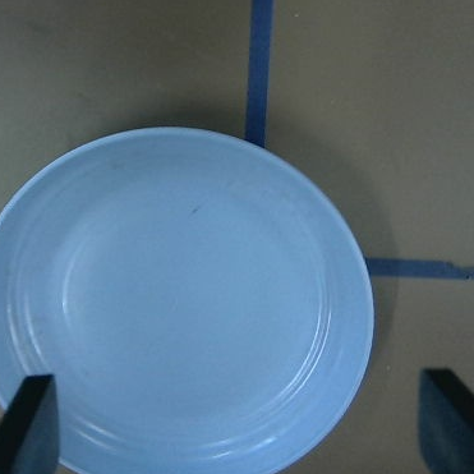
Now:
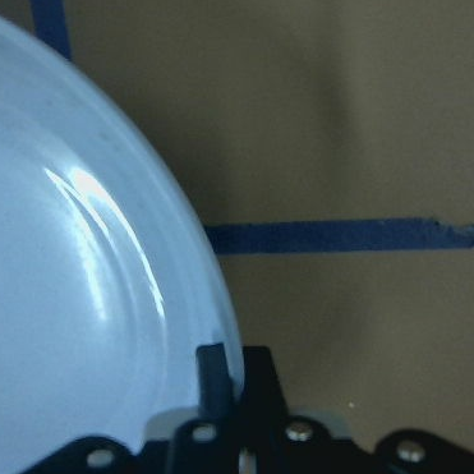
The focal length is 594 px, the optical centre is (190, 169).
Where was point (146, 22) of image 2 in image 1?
[293, 128]
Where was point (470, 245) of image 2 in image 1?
[467, 278]
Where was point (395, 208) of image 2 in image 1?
[425, 254]
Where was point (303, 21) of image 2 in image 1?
[388, 140]
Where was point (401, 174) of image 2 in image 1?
[432, 234]
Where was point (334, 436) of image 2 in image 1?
on the gripper
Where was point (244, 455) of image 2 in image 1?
on the gripper
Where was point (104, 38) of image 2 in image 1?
[264, 135]
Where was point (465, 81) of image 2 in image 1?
out of view
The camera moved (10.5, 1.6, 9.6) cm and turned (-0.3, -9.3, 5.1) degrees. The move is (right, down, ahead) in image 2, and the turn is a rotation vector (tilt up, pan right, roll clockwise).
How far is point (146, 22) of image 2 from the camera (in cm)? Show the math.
Match in image 1: (293, 128)
Lens distortion: small
Corrected for the turn = (293, 128) rotated by (0.3, 9.3, -5.1) degrees = (392, 109)
Parallax in x = 392 - 146 = 246 px
Pixels from centre = 392 - 190 = 202 px
Depth = (focal length × move right - pixels from centre × move ahead) / parallax = (594 × 10.5 - 202 × 9.6) / 246 = (6237 - 1939.2) / 246 = 4297.8 / 246 = 17.5 cm
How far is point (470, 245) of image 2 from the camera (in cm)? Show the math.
Match in image 1: (467, 278)
Lens distortion: small
Corrected for the turn = (467, 278) rotated by (0.3, 9.3, -5.1) degrees = (605, 253)
Parallax in x = 605 - 470 = 135 px
Pixels from centre = 605 - 190 = 415 px
Depth = (focal length × move right - pixels from centre × move ahead) / parallax = (594 × 10.5 - 415 × 9.6) / 135 = (6237 - 3984) / 135 = 2253 / 135 = 16.7 cm
